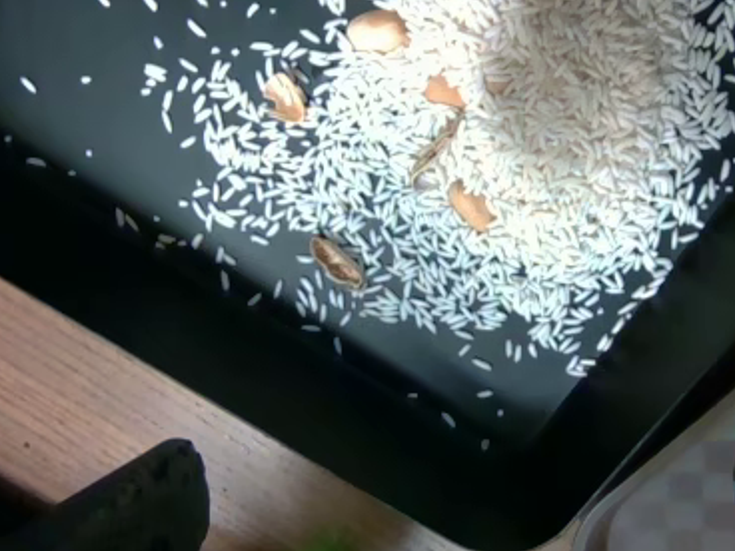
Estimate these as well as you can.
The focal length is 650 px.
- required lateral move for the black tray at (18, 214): Left
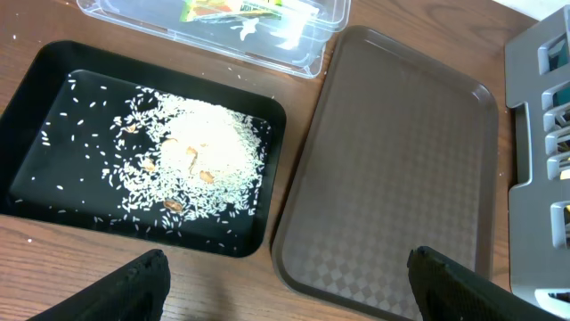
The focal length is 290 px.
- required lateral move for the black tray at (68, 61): Left
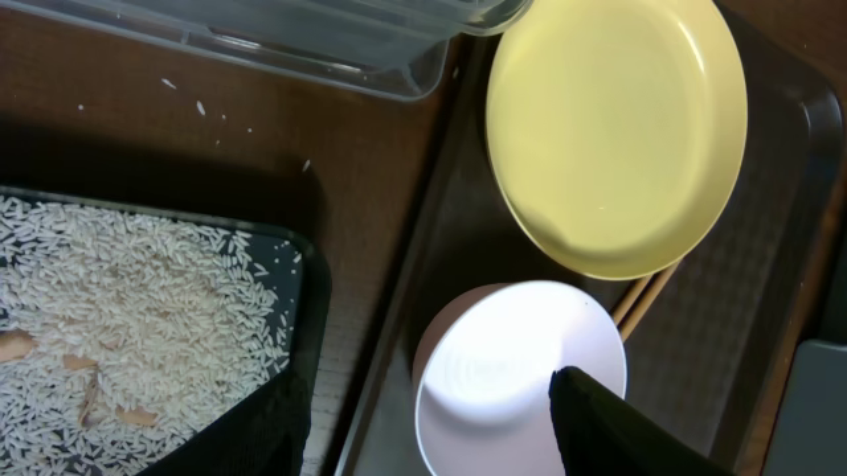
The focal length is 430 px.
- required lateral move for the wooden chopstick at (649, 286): Right
